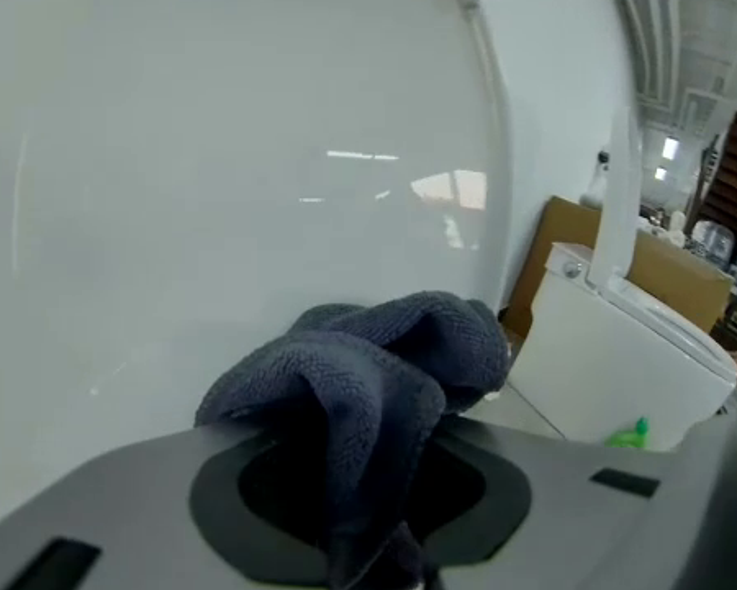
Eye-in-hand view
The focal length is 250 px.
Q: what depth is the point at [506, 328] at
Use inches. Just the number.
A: 44.9
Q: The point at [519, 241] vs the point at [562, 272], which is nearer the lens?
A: point at [562, 272]
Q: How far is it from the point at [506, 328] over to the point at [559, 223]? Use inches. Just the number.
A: 21.4
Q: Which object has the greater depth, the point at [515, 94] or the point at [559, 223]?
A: point at [559, 223]
